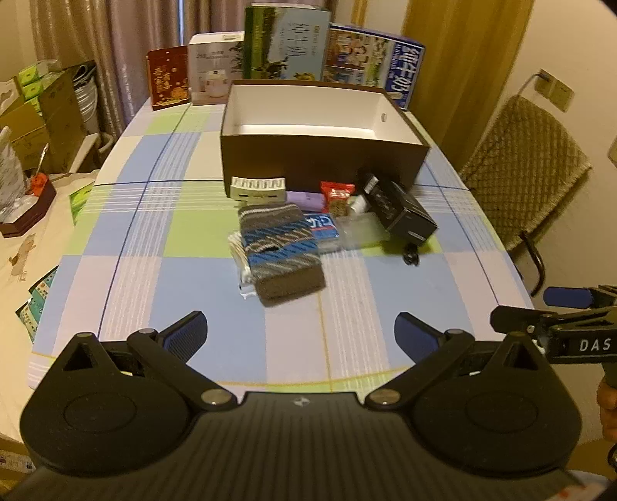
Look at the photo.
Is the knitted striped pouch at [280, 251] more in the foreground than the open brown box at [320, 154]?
yes
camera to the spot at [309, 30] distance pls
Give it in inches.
21.4 inches
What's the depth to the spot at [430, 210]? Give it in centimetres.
50.5 centimetres
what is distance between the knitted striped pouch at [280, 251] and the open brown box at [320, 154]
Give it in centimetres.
17.0 centimetres
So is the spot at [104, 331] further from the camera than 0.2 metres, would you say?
yes
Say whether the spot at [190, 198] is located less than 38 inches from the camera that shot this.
yes
